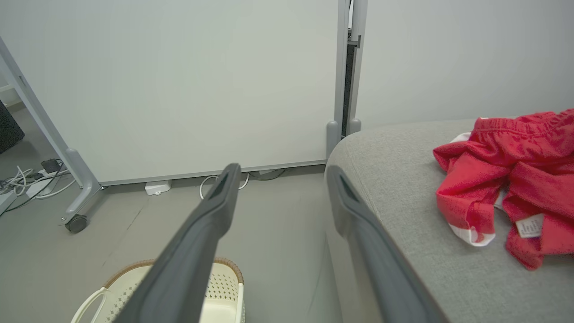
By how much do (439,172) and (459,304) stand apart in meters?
0.178

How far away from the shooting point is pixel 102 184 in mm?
858

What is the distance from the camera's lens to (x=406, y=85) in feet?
2.265

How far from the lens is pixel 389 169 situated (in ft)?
1.105

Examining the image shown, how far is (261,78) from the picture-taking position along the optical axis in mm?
661

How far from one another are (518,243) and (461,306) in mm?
84

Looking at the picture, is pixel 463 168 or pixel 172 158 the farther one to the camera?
pixel 172 158

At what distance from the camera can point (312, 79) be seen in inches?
26.41

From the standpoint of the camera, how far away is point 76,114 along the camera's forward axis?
69.0 centimetres

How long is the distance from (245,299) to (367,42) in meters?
0.759

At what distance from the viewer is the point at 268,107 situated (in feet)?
2.346

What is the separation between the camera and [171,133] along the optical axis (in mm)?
747

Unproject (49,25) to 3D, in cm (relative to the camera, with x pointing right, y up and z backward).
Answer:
(-64.2, 36.9, -54.6)

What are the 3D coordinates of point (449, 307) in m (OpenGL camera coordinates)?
(0.145, -0.130, -0.183)

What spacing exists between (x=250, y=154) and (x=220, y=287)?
17.65 inches

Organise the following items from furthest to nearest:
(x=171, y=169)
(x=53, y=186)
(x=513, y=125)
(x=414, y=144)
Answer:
(x=53, y=186) → (x=171, y=169) → (x=414, y=144) → (x=513, y=125)

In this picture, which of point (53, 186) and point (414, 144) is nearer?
point (414, 144)

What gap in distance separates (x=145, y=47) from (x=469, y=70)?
976 mm

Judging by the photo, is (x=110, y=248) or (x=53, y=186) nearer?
(x=110, y=248)

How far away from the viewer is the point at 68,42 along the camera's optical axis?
573 mm

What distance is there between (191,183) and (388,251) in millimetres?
953

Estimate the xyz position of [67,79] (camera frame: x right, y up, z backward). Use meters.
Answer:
(-0.656, 0.245, -0.628)

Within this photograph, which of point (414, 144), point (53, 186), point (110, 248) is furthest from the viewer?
point (53, 186)
